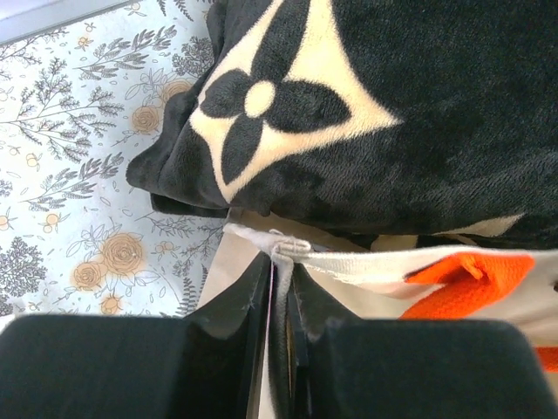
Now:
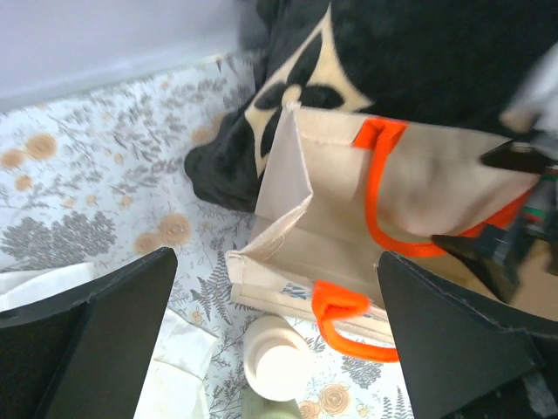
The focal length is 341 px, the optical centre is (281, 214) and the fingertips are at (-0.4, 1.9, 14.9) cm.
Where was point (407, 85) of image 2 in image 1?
[465, 90]
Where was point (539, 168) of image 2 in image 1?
out of view
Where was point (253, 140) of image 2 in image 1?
[209, 159]
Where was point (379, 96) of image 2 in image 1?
[413, 110]
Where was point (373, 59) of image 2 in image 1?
[408, 37]
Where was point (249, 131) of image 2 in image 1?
[202, 146]
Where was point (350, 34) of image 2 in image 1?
out of view
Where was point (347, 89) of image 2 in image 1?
[356, 93]
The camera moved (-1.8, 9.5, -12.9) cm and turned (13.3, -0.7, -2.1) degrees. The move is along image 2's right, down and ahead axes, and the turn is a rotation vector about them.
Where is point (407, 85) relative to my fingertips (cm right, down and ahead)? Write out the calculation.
Match in image 1: (465, 90)
Lens distortion: small
With the camera's turn undone = (465, 90) rotated by (-13.3, 0.7, 2.1) degrees = (463, 180)
Parallax in y = 180 - 85 = 95 px
Pixels from centre = 180 - 214 = -34 px
Depth = (focal length * move down - pixels from centre * move ahead) / parallax = (341 * 9.5 - (-34) * (-12.9)) / 95 = (3239.5 - 438.6) / 95 = 2800.9 / 95 = 29.5 cm
Right of the camera ~ 11.1 cm
Down from the camera ~ -11.2 cm
From the fingertips = (right, down, depth) - fingertips = (11.1, -11.2, 29.5) - (-0.4, 1.9, 14.9) = (11.5, -13.1, 14.6) cm
Is that point where the fingertips would close? no
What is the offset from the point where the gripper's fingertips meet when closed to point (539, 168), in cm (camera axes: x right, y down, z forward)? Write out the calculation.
Match in image 1: out of view, so can't triangulate
Estimated depth ~ 27.0 cm
Right of the camera ~ 20.8 cm
Down from the camera ~ -3.7 cm
From the fingertips = (right, down, depth) - fingertips = (20.8, -3.7, 27.0) - (-0.4, 1.9, 14.9) = (21.2, -5.6, 12.1) cm
Is that point where the fingertips would close? no
